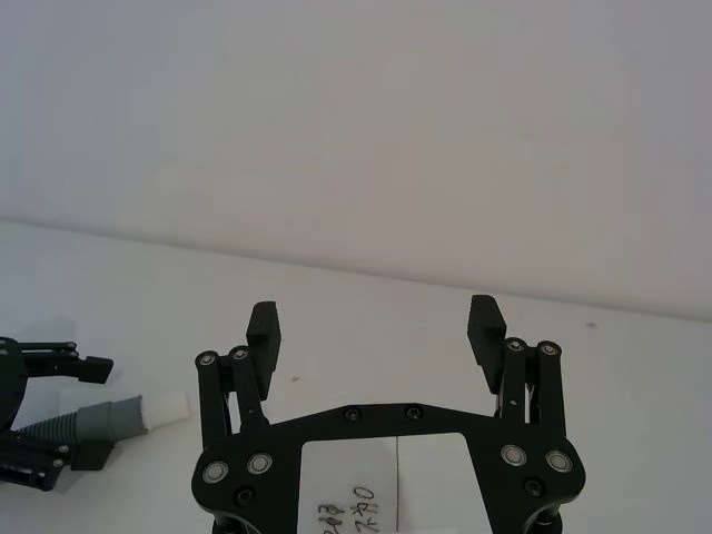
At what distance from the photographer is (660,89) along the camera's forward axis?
0.346 metres

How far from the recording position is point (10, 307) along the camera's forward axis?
1.267 feet

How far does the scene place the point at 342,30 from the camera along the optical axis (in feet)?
1.183

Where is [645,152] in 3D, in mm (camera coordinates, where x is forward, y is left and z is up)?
(373, -248, 98)

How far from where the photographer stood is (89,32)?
39.6 centimetres

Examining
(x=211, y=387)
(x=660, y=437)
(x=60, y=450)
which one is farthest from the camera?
(x=660, y=437)

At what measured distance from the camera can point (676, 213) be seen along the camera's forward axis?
39.5 centimetres

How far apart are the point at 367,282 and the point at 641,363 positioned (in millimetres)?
255

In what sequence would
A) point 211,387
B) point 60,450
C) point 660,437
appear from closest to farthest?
point 211,387 < point 60,450 < point 660,437

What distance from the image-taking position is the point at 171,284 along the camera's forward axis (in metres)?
0.430

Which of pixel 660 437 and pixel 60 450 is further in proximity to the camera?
pixel 660 437

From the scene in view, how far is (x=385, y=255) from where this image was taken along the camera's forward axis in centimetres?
47.1

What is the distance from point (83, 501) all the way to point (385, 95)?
0.364 metres

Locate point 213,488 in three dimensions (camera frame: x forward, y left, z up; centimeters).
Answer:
(10.0, 3.3, -5.1)

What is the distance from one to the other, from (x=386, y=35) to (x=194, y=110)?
199 mm

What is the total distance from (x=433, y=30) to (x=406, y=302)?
0.238 m

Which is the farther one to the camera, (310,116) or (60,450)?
(310,116)

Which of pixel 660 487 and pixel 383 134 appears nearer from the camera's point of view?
pixel 660 487

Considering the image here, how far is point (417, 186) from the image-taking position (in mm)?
424

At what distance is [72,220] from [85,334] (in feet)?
0.715

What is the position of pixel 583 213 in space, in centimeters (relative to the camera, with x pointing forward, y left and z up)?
(41.0, -21.2, 5.1)

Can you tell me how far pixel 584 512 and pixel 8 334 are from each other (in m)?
0.445

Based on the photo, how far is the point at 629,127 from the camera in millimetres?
364
